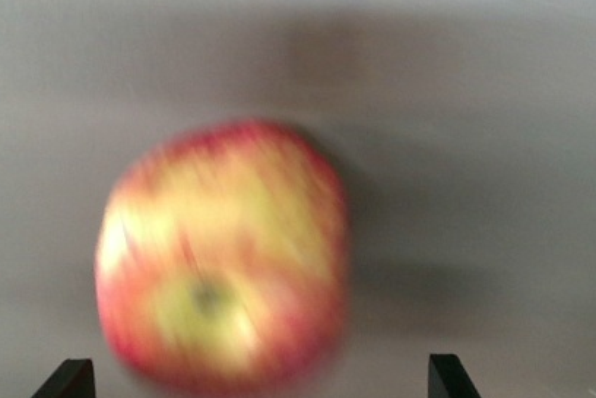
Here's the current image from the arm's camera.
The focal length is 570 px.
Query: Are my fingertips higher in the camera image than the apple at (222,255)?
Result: No.
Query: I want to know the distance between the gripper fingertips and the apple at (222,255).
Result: 5.2cm.
